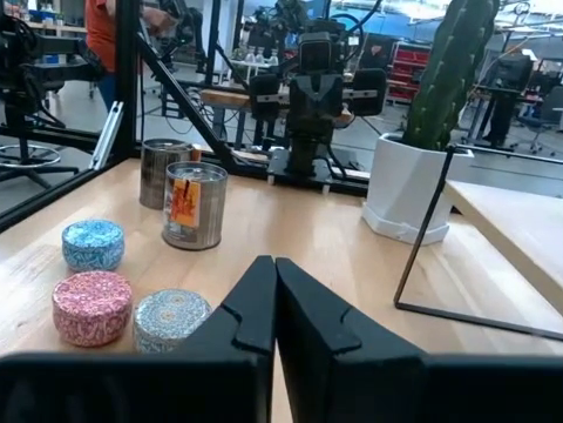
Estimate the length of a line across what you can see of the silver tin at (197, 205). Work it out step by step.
Real span ≈ 7.2 cm
Opposite edges: (164, 203), (223, 208)
Span in the image = √((223 − 164)² + (208 − 203)²) = 59 px
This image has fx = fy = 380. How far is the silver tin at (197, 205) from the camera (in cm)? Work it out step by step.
Distance from the camera = focal length × real span / span in the image = 380 × 7.2 / 59 = 46.4 cm
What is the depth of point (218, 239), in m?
0.492
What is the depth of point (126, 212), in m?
0.545
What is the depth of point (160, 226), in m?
0.519
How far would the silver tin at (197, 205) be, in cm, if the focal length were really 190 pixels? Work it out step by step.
Distance from the camera = focal length × real span / span in the image = 190 × 7.2 / 59 = 23.2 cm
